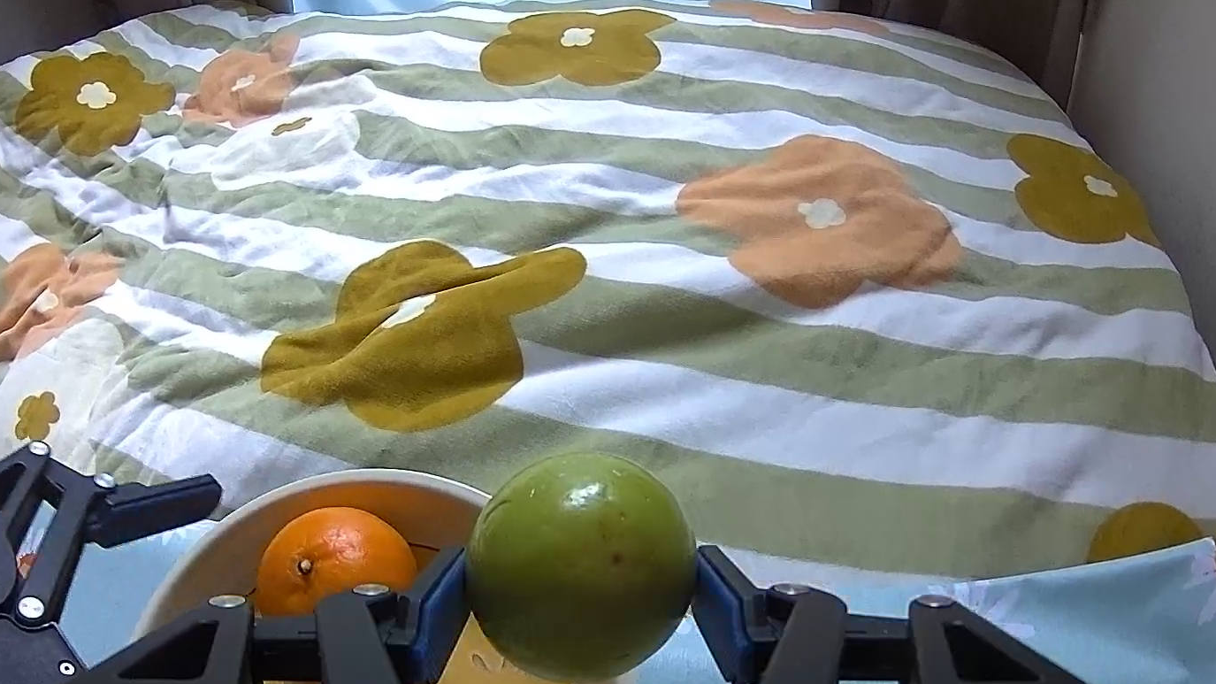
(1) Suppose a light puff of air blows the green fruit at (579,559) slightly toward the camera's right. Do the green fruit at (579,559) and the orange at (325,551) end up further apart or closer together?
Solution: Further apart
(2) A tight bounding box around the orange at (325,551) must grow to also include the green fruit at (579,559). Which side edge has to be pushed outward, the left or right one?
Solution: Right
